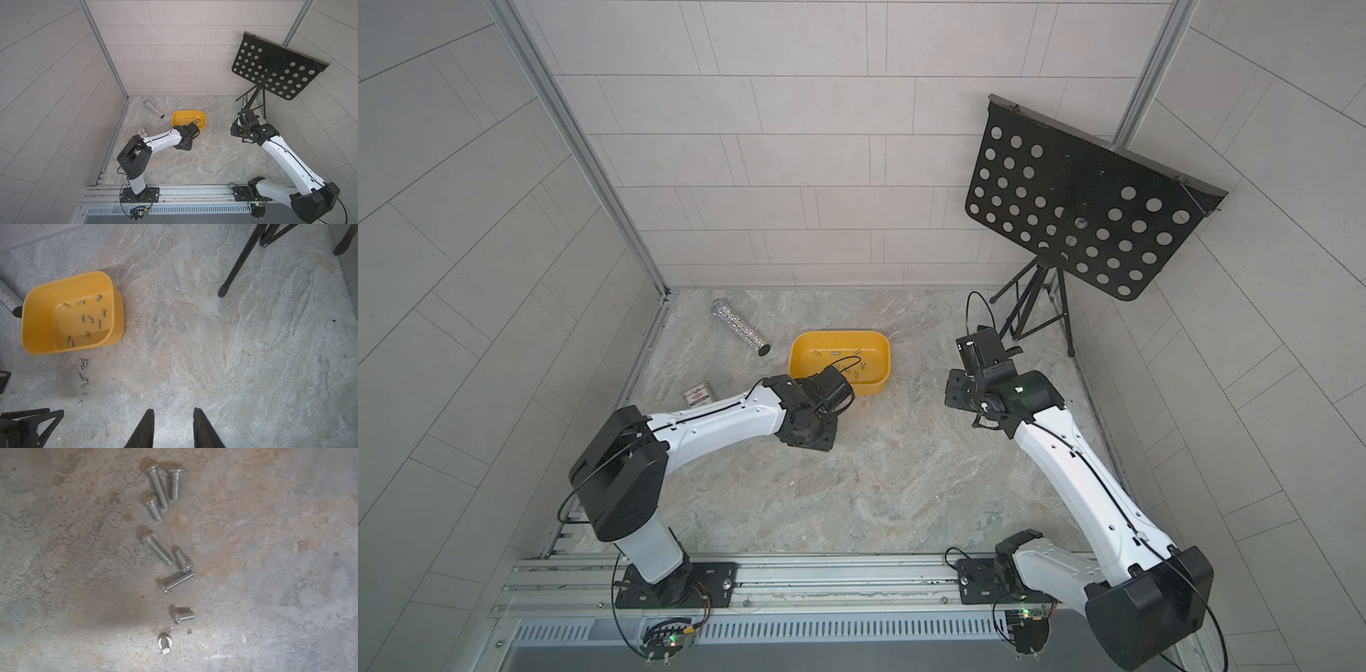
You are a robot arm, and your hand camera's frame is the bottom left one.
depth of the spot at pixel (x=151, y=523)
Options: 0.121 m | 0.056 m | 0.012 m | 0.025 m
0.121 m

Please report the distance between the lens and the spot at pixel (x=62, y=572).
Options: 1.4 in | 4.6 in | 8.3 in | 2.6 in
4.6 in

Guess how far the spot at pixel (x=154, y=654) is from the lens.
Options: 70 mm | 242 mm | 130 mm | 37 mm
130 mm

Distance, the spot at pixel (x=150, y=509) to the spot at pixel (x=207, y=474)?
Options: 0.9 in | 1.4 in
1.4 in

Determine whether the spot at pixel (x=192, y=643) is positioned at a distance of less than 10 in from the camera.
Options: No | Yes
Yes

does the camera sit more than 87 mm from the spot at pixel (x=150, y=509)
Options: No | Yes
Yes

